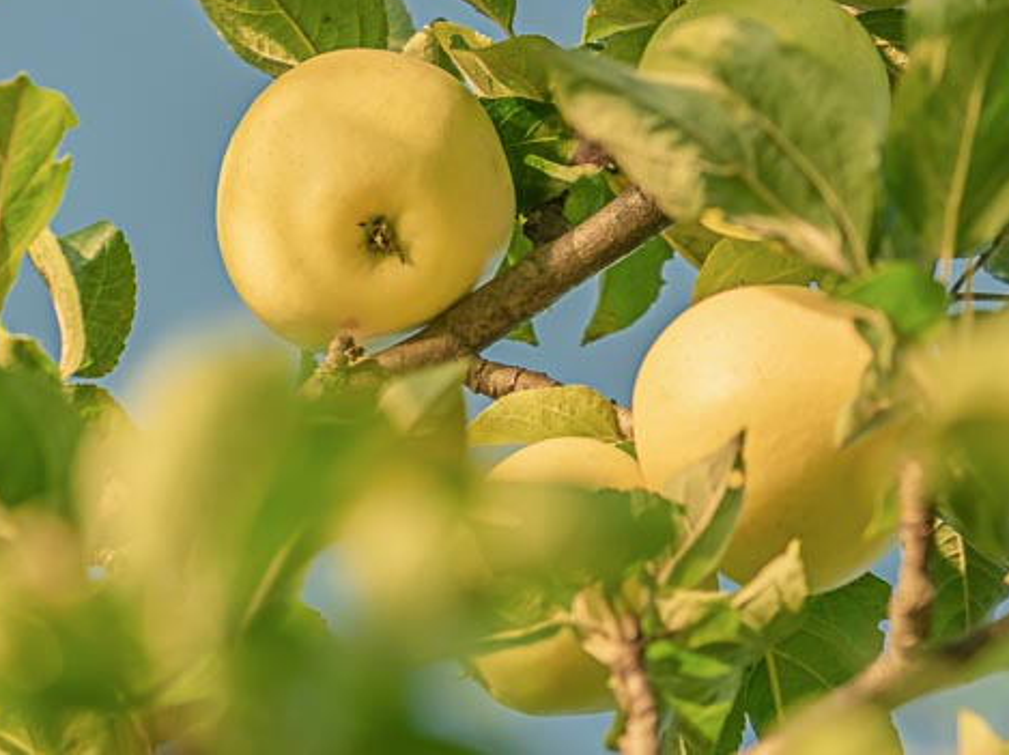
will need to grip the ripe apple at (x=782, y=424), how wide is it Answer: Approximately 7.4 centimeters
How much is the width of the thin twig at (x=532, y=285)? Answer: Approximately 1.4 centimeters
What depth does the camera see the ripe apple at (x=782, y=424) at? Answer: Approximately 67.2 centimeters
